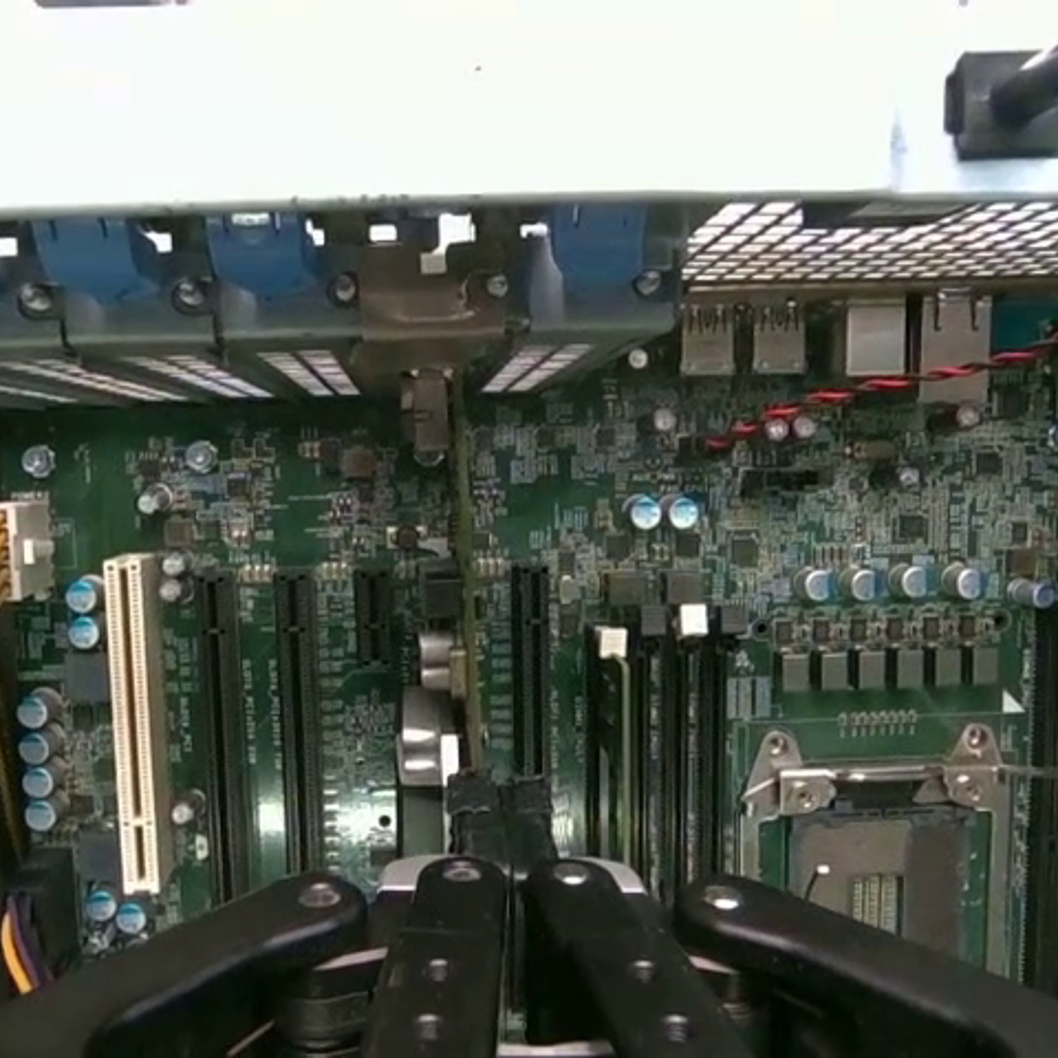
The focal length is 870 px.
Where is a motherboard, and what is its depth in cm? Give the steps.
Pixel: (752, 649)
Opposite edges: (19, 651), (1035, 656)
Apparent size = √((1035 − 19)² + (656 − 651)²) = 1016 px
Real size ≈ 27.4 cm
Distance from the camera = focal length × real size ÷ apparent size = 870 × 27.4 ÷ 1016 = 23.5 cm
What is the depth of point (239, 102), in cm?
7.3
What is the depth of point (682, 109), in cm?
7.5
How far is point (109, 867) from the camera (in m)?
0.23
